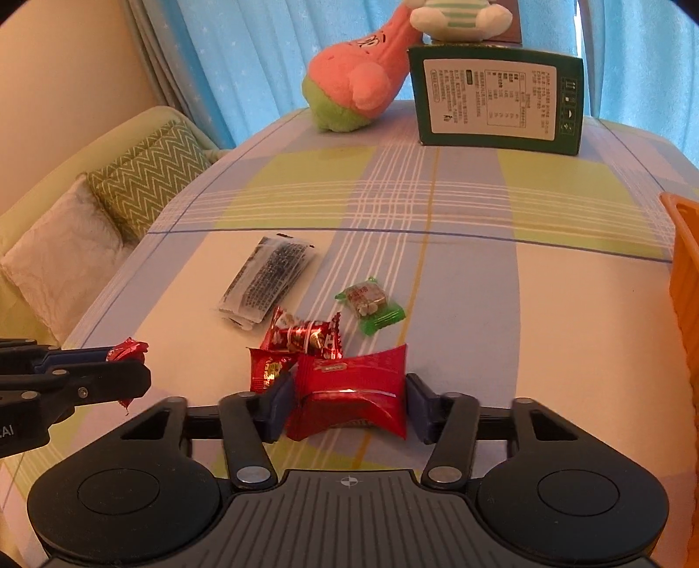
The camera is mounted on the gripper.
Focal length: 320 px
How far from the camera would you say the surface at column 148, row 114 is? Measure in inches.
Answer: about 37.7 inches
What's the camera depth reading for the surface at column 363, row 375? Measure in inches.
Answer: about 5.2 inches
quick check: the surface at column 351, row 106 or the surface at column 237, row 213 closer to cam?
Answer: the surface at column 237, row 213
